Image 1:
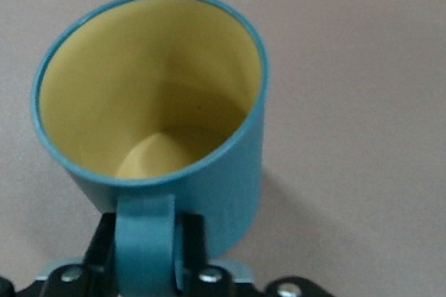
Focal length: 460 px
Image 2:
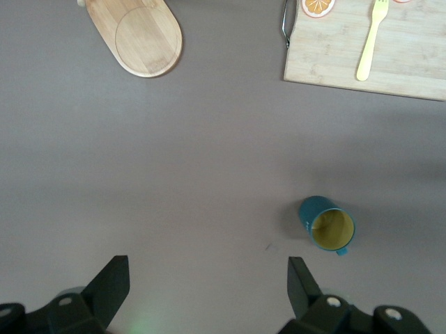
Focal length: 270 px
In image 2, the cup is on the right.
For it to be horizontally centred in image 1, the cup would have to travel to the right.
